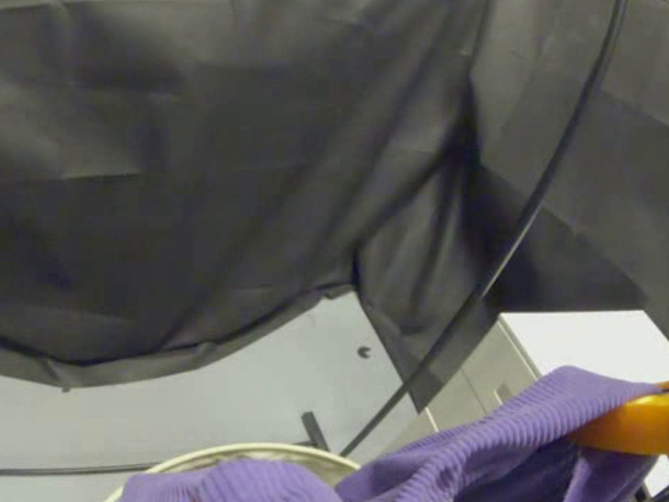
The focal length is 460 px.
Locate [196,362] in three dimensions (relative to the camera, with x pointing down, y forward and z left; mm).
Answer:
(360, 1194, 385)

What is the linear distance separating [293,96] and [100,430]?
1064 millimetres

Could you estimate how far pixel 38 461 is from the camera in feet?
2.784

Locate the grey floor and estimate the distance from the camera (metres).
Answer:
[160, 385], 1.144 metres

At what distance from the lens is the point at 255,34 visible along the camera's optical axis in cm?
80.7

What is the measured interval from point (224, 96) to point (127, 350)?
2.627ft

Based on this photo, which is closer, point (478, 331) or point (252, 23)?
point (252, 23)

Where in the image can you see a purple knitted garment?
(442, 483)

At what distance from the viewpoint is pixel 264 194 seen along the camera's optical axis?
0.998 meters

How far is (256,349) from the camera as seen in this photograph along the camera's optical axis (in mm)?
1328

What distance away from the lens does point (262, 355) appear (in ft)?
4.335

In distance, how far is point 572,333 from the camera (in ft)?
2.463

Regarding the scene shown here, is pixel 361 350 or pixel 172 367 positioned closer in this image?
pixel 172 367

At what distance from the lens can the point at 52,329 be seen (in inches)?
38.82

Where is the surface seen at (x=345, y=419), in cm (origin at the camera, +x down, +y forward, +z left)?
(55.2, 123.3, -5.2)

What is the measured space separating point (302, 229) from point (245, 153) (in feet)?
0.977

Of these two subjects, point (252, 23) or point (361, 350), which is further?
point (361, 350)

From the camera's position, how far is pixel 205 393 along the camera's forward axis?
3.841ft

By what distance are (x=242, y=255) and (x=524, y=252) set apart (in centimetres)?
84.0
